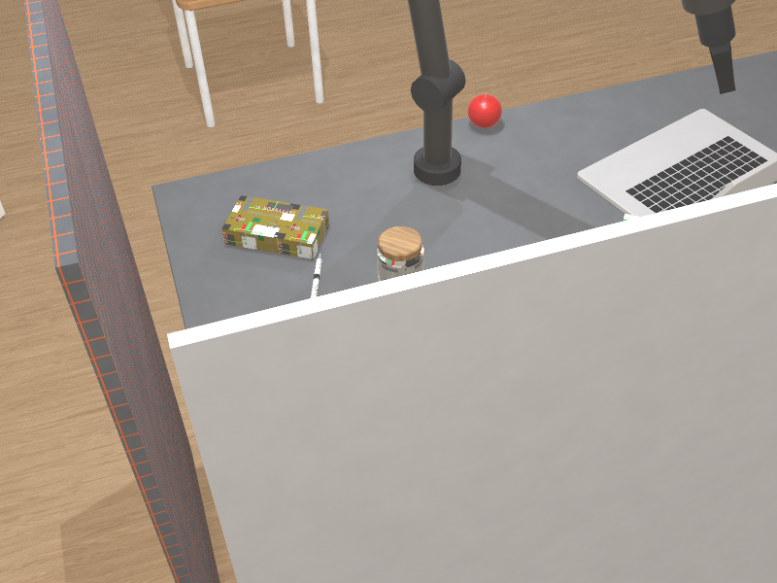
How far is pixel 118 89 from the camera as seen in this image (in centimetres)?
341.8

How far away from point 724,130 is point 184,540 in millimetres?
1217

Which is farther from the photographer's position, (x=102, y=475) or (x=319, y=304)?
(x=102, y=475)

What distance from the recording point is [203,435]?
103.3cm

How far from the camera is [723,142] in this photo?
179.3 centimetres

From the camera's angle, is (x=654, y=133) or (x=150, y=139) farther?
(x=150, y=139)

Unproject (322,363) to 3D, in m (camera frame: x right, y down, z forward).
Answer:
(-0.068, 0.075, 1.013)

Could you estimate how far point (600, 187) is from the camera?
171.6cm

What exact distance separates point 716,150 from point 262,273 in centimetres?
85.6

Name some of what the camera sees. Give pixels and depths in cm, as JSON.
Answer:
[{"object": "laptop", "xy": [682, 166], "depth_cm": 174.7}]

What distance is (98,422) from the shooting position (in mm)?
2409

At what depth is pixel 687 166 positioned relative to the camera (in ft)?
5.74

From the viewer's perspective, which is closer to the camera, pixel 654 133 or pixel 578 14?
pixel 654 133

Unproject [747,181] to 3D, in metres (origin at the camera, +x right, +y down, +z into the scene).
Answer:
(0.545, -0.168, 1.478)

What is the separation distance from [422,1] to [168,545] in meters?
0.89

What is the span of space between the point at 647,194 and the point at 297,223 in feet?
2.00

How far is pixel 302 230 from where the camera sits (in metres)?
1.62

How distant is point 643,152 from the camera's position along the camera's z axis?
5.843 feet
